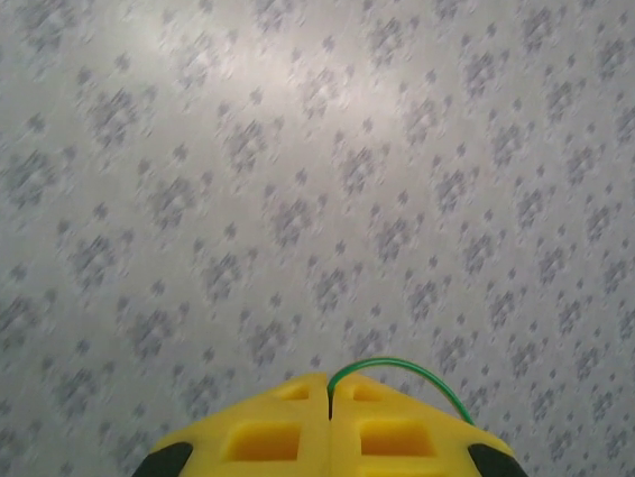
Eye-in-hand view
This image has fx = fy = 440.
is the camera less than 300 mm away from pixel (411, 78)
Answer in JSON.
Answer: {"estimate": false}
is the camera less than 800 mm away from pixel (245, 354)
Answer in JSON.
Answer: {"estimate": true}
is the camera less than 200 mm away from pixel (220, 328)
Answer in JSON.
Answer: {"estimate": false}
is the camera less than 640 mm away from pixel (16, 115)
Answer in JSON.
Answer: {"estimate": true}
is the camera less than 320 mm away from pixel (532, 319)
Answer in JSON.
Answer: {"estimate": false}
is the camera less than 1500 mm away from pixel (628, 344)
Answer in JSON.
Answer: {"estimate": true}
